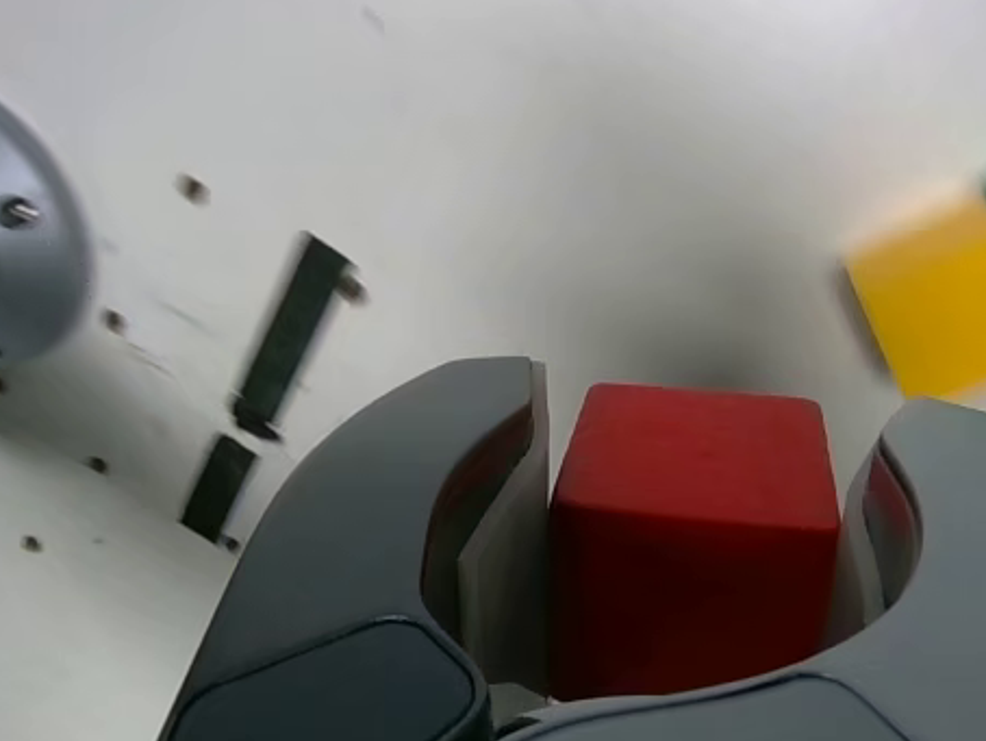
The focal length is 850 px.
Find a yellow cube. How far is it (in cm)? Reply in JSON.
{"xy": [947, 296], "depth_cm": 22.4}
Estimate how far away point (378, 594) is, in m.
0.079
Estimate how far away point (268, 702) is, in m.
0.071
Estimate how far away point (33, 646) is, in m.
0.428
